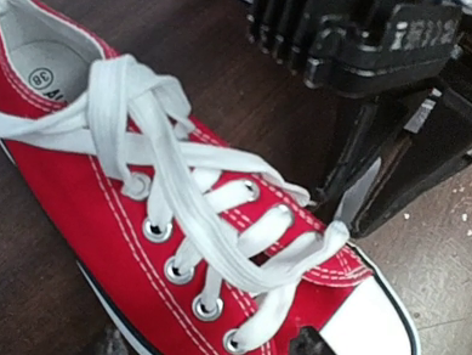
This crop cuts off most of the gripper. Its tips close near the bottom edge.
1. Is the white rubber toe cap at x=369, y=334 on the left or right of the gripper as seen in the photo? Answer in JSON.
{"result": "right"}
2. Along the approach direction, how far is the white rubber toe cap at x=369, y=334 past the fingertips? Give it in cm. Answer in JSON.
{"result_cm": 2.4}
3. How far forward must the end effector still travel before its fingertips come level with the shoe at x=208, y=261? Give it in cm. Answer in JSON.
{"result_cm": 3.8}
